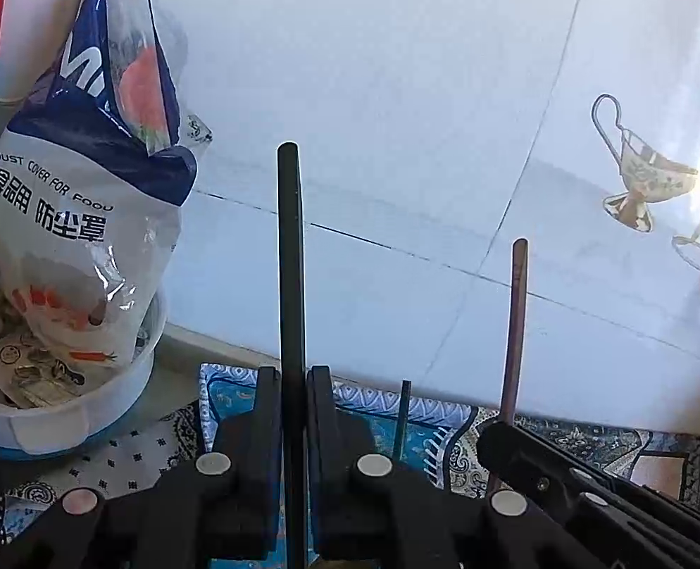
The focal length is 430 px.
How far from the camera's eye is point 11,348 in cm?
22.8

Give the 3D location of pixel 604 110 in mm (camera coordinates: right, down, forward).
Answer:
(178, -115, 242)

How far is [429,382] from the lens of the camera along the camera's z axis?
1.190ft

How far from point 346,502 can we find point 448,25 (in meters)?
0.259

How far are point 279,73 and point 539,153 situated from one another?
0.179 meters

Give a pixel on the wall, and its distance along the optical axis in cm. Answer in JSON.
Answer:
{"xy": [401, 29], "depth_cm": 23.2}

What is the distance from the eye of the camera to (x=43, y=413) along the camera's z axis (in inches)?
7.07

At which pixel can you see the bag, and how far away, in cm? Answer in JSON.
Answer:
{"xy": [84, 184], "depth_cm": 18.1}

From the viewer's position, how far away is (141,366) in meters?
0.249

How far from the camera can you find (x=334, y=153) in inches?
10.84

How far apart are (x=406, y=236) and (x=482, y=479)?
0.242 m

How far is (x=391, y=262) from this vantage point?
0.311 metres

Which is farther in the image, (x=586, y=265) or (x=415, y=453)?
(x=415, y=453)

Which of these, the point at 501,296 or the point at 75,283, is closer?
the point at 75,283

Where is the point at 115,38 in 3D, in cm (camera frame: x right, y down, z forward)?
(-10.0, -10.9, 14.7)

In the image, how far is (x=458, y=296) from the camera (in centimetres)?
32.1

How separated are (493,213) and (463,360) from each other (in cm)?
12.7

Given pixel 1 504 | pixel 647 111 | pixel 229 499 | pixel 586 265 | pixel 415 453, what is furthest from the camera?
pixel 415 453

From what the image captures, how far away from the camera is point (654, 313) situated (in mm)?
314
